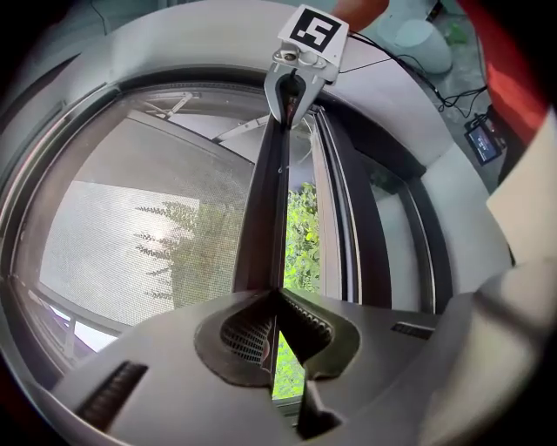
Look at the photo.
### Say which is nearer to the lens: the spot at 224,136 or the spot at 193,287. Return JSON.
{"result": "spot at 193,287"}

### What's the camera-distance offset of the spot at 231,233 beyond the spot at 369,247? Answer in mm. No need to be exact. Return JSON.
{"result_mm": 285}

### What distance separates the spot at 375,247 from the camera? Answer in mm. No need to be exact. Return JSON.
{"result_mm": 158}

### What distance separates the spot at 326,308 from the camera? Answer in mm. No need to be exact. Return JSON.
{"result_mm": 66}

